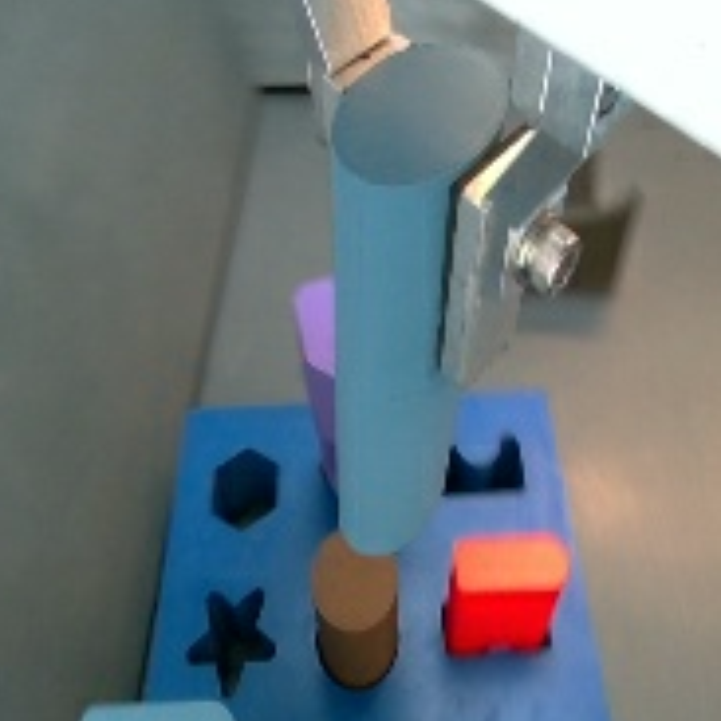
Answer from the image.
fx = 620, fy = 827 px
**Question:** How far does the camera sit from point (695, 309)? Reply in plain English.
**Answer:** Looks like 0.491 meters.

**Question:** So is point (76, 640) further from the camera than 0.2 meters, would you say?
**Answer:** Yes.

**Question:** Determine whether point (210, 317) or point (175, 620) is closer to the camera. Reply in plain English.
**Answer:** Point (175, 620), I think.

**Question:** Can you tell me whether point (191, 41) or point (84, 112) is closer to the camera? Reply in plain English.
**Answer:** Point (84, 112) sits closer.

